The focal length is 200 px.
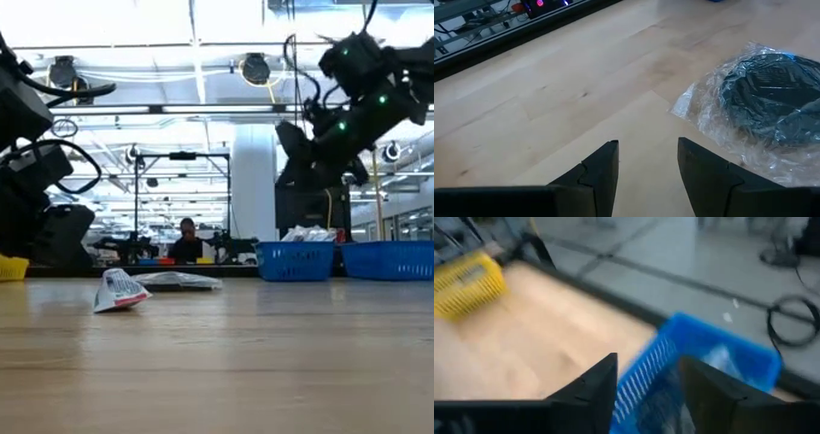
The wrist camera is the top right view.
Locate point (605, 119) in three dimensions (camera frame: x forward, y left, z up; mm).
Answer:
(163, 20, -7)

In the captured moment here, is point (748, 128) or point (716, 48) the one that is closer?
point (748, 128)

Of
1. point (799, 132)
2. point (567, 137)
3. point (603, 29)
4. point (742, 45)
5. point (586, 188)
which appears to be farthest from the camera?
point (603, 29)

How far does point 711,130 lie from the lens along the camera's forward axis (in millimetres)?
140

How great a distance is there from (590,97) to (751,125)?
0.431ft

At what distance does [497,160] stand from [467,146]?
0.127ft

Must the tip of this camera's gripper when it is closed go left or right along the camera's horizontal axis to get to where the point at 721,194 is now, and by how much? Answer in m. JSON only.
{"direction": "right", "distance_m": 0.021}

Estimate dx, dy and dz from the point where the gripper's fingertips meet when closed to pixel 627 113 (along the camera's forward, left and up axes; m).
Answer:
(0.054, 0.011, 0.016)

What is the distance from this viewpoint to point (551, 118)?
173 mm

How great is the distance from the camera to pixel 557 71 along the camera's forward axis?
8.66 inches

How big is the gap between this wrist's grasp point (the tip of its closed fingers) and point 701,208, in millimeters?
42

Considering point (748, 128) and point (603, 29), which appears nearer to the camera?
point (748, 128)

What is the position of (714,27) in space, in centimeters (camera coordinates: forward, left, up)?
(23.3, -10.3, 10.0)

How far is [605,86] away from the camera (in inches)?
7.48

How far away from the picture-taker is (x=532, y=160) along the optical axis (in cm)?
14.6

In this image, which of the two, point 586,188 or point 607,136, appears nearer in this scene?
point 586,188

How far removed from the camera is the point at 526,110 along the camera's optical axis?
0.184 meters

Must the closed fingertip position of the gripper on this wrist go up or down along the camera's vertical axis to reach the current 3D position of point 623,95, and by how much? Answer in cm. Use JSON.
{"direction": "up", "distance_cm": 3.3}

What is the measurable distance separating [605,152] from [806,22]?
0.268 m

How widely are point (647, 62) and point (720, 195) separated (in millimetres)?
161

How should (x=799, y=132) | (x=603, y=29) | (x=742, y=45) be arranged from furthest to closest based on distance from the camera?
(x=603, y=29), (x=742, y=45), (x=799, y=132)

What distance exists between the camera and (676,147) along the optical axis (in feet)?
0.446

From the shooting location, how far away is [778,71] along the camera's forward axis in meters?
0.155

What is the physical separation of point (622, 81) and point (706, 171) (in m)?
0.132

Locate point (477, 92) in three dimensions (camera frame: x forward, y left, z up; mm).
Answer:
(215, 168, 20)

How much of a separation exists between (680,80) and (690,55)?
1.59 inches

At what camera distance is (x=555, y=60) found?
233 mm
